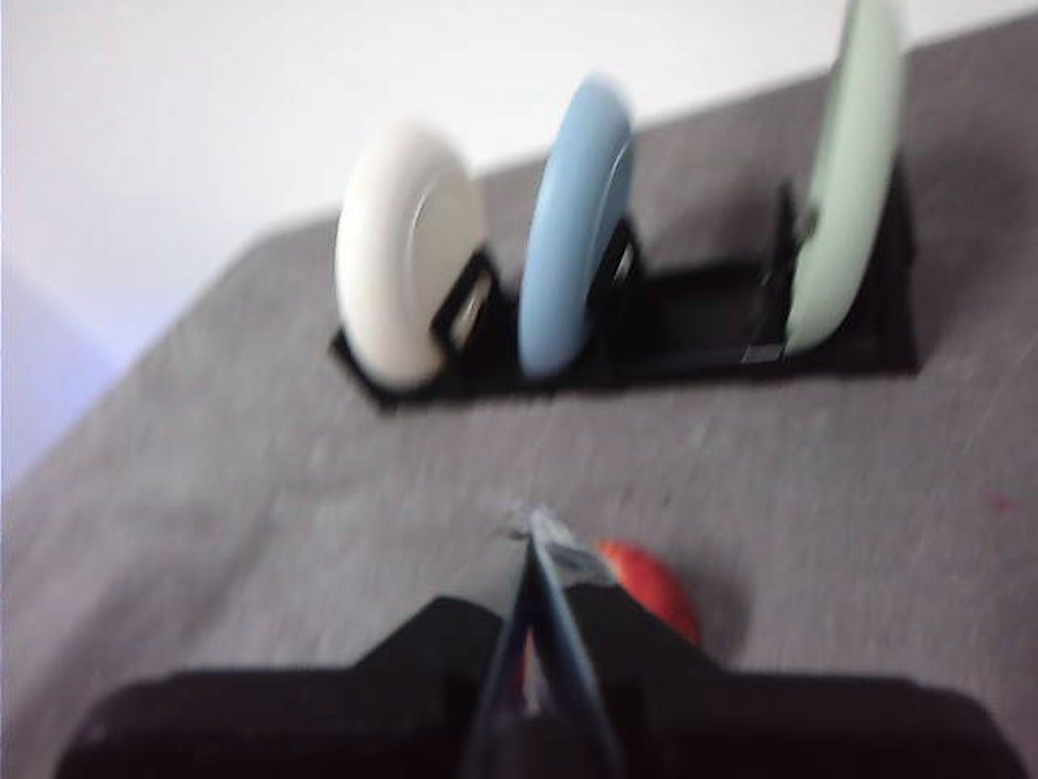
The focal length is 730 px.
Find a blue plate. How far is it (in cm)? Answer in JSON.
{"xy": [586, 185], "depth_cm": 39.0}
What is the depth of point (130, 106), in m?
1.01
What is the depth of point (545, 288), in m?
0.40
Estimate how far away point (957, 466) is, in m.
0.36
